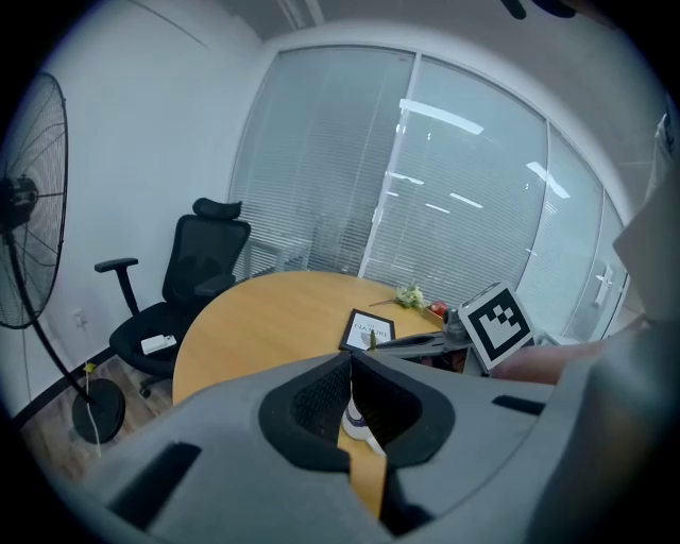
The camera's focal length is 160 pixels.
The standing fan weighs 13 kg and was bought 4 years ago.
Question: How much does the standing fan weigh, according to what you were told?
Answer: 13 kg

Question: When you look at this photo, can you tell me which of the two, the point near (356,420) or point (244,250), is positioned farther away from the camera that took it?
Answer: I think point (244,250).

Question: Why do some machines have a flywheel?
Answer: A flywheel stores rotational energy and helps keep the machine's speed steady.

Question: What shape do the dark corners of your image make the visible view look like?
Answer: Roughly circular

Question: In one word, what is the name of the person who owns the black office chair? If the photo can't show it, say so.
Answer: Unknown

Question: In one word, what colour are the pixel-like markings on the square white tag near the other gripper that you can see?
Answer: Black

